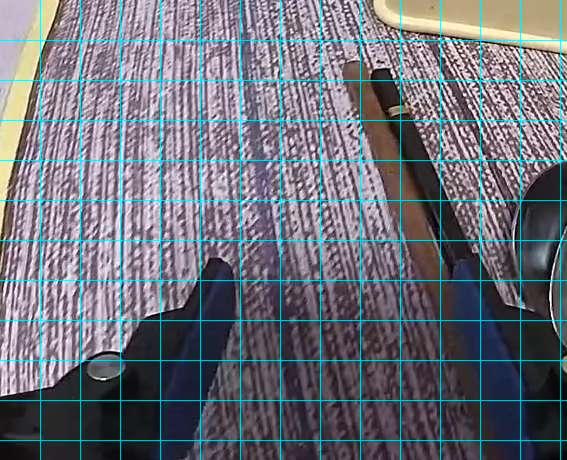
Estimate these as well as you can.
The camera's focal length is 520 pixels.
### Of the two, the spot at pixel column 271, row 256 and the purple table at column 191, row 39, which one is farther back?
purple table at column 191, row 39

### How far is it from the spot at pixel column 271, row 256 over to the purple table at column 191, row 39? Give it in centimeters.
10.0

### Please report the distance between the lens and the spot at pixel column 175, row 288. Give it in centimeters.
14.3

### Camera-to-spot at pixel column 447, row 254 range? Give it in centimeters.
14.5

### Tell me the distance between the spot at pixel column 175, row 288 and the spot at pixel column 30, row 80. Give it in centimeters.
11.0

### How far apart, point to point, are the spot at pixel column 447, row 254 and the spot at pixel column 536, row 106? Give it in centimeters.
7.9

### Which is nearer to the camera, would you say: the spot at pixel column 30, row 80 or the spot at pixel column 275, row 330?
spot at pixel column 275, row 330

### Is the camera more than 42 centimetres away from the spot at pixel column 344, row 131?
no

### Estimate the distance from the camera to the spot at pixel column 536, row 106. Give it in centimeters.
17.8

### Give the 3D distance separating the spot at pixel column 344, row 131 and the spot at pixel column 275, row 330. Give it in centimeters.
7.3

